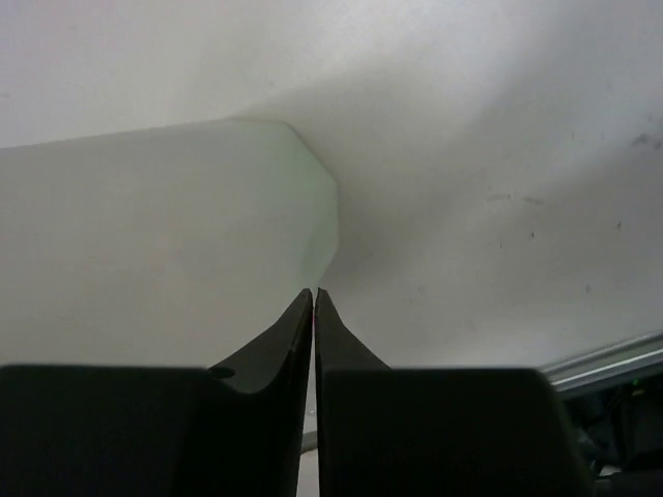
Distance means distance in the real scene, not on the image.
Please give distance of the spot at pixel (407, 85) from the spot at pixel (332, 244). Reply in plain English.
Looks like 13.9 centimetres.
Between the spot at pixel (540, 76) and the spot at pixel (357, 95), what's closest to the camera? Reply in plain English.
The spot at pixel (540, 76), it seems.
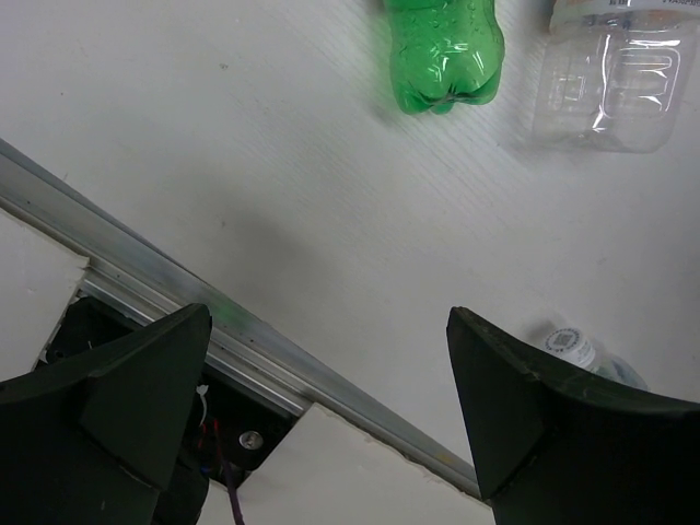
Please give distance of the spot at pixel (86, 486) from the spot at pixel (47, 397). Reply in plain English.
Looks like 2.3 centimetres.
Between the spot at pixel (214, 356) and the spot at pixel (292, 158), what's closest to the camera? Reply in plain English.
The spot at pixel (292, 158), it seems.
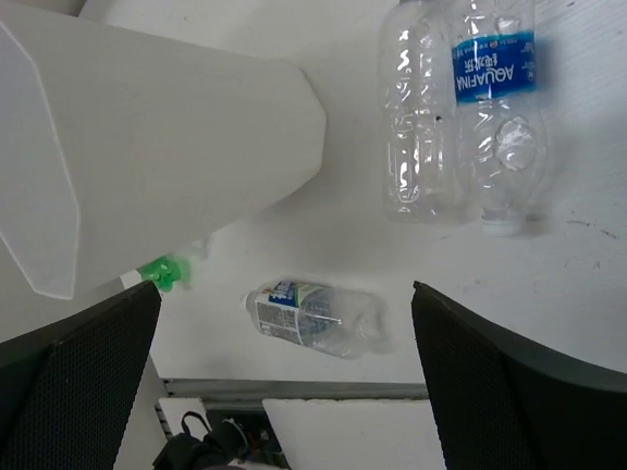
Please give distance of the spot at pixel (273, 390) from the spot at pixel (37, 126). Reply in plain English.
Looks like 48.9 centimetres.
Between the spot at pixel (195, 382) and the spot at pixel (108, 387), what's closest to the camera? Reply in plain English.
The spot at pixel (108, 387), it seems.
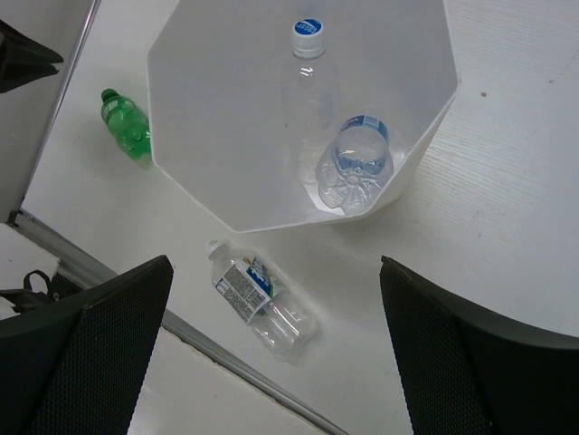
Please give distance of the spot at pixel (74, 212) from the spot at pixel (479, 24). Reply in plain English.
Looks like 73.0 centimetres.
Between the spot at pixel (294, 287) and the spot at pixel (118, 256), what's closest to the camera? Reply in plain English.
The spot at pixel (294, 287), it seems.
